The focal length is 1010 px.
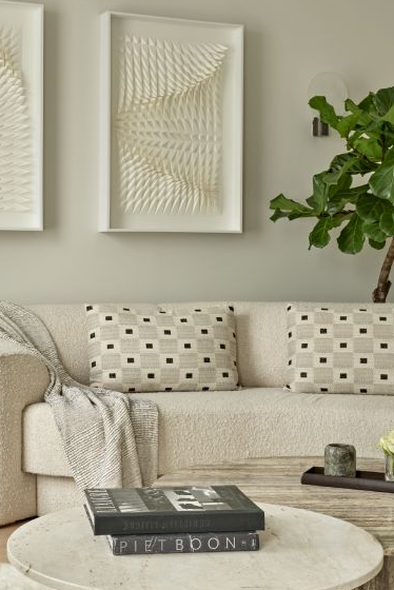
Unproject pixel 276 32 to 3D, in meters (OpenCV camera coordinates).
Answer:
(0.40, -1.32, 5.06)

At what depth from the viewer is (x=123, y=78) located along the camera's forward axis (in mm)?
4656

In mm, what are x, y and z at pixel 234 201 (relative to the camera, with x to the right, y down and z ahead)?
(182, -455, 4916)

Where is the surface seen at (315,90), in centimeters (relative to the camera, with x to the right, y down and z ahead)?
(60, -104, 511)

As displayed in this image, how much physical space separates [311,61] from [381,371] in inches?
70.3

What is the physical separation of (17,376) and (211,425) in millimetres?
737

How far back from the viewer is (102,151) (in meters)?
4.60

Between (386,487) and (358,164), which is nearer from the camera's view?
(386,487)

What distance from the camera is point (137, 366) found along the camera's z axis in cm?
411

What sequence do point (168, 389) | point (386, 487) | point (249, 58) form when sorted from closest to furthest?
1. point (386, 487)
2. point (168, 389)
3. point (249, 58)

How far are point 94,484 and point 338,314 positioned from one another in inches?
55.2

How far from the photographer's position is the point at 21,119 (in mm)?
4454

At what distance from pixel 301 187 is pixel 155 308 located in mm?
1204

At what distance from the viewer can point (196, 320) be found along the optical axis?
4.30 m

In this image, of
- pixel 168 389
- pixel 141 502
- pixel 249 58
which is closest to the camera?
pixel 141 502

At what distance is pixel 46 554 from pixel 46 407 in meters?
1.76

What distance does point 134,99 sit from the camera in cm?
468

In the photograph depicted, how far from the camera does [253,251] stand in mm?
5058

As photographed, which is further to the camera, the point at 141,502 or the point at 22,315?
the point at 22,315

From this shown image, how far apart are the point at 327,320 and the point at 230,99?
4.13 feet

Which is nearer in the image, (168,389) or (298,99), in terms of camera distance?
(168,389)

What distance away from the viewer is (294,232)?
5155mm

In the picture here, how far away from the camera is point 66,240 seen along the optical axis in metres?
4.62
